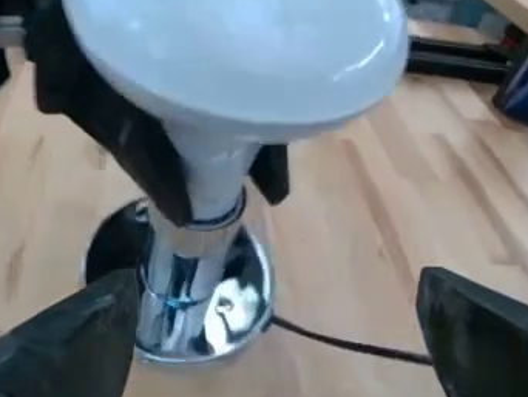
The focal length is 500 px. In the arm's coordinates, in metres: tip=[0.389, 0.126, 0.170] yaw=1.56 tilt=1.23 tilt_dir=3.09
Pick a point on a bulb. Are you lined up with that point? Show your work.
Bulb: pixel (235, 28)
Where the gripper would land, going straight down: below the picture
Gap right in the picture ≈ -0.014 m
Gap up in the picture ≈ 0.069 m
Picture right, in the arm's axes = (cos(yaw), sin(yaw)) = (cos(1.56), sin(1.56)) = (0.011, 1.000)
Picture up, in the arm's axes = (-sin(yaw), cos(yaw)) = (-1.000, 0.011)
Move = gap right × picture right + gap up × picture up = -0.014 × (0.011, 1.000) + 0.069 × (-1.000, 0.011) = (-0.069, -0.013) m
Target = tip + move = (0.389, 0.126) + (-0.069, -0.013) = (0.320, 0.113) m
Distance to move = √((-0.069)² + (-0.013)²) = 0.070 m
Lined up (within 0.02 m)? 0.070 ≥ 0.02, so no
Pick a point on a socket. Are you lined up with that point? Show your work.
Socket: pixel (190, 298)
Where the gripper would land, going straight down: below the picture
Gap right in the picture ≈ -0.017 m
Gap up in the picture ≈ 0.090 m
Picture right, in the arm's axes = (cos(yaw), sin(yaw)) = (cos(1.56), sin(1.56)) = (0.011, 1.000)
Picture up, in the arm's axes = (-sin(yaw), cos(yaw)) = (-1.000, 0.011)
Move = gap right × picture right + gap up × picture up = -0.017 × (0.011, 1.000) + 0.090 × (-1.000, 0.011) = (-0.090, -0.016) m
Target = tip + move = (0.389, 0.126) + (-0.090, -0.016) = (0.299, 0.110) m
Distance to move = √((-0.090)² + (-0.016)²) = 0.091 m
Lined up (within 0.02 m)? 0.091 ≥ 0.02, so no
